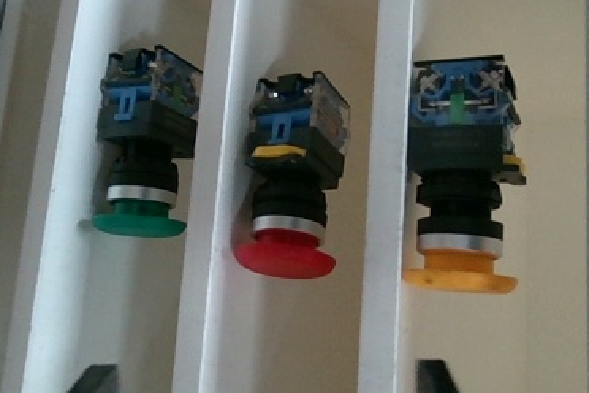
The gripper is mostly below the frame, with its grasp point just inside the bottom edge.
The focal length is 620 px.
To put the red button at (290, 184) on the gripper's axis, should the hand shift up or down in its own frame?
Up
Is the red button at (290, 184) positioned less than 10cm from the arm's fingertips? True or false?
True
